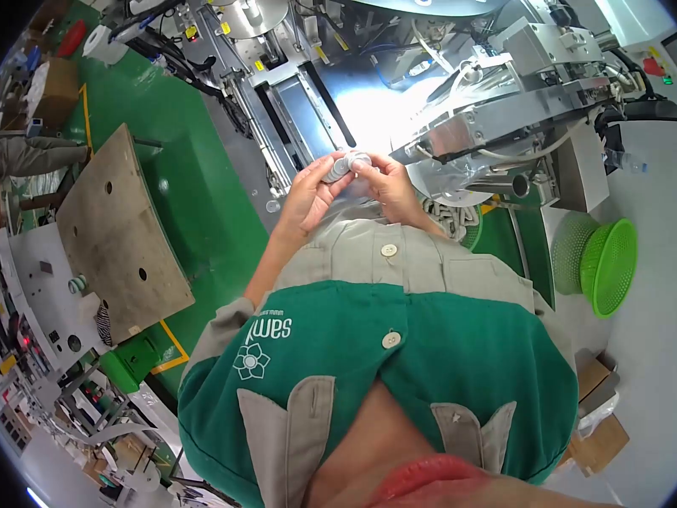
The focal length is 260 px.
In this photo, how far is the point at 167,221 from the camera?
145.3cm

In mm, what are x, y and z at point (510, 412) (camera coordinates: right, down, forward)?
(134, 125, 143)

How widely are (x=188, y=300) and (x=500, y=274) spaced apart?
1.322 metres

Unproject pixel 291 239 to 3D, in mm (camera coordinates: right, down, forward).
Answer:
(-69, -21, 379)

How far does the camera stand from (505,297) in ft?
0.719

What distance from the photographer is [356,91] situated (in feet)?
1.898

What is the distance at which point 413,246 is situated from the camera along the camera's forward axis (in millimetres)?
255

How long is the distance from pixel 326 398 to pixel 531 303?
0.784 feet

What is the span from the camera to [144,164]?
150.2 centimetres

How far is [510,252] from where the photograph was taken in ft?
4.649

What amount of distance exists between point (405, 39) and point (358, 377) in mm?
722

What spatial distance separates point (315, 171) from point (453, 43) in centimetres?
86.7

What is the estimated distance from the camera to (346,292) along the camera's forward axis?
0.716ft

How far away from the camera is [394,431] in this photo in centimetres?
14.8

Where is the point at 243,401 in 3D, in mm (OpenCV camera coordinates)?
(-72, 108, 161)

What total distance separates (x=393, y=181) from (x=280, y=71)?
436 millimetres

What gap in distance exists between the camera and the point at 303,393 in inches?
5.37

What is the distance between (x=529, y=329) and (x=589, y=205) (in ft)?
0.741
